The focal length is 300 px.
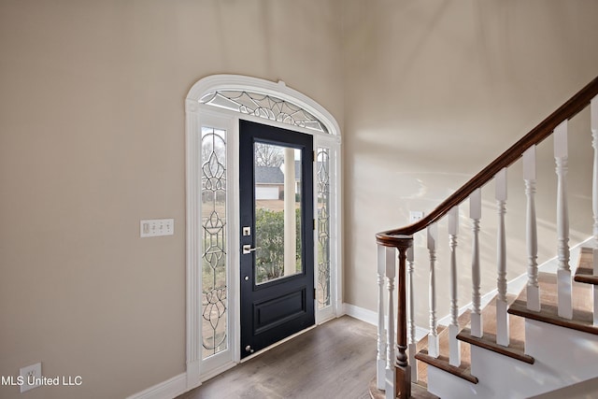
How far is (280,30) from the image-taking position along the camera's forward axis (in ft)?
9.67

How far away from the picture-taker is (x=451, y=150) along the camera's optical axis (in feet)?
9.07

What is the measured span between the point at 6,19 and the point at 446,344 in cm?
316

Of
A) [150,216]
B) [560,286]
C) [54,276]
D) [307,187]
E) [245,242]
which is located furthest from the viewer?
[307,187]

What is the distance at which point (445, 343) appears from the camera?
201 centimetres

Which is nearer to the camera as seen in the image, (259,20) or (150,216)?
(150,216)

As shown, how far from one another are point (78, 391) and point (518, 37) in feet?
13.0

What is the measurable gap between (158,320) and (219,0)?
2511mm

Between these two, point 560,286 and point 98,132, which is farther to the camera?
point 98,132

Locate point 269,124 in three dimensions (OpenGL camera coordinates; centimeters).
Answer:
(-28, 70, -284)

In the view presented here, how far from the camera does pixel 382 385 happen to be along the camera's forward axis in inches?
72.4

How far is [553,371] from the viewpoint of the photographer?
1.43 meters

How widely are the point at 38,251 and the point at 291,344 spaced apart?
7.03 feet

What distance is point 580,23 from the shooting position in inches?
85.5

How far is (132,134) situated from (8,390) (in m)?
1.55

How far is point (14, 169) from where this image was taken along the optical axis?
5.21 ft

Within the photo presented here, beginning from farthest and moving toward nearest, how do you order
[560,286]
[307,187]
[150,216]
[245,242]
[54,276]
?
[307,187] → [245,242] → [150,216] → [54,276] → [560,286]

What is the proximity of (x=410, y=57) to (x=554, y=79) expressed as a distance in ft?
4.02

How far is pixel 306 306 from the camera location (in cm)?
321

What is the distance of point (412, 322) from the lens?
1.81 m

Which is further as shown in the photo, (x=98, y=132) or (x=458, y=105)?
(x=458, y=105)

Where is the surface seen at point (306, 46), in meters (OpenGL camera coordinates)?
(0.08, 1.63, -3.21)

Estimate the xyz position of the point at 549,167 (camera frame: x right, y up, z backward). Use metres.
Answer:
(1.89, 0.24, -2.27)
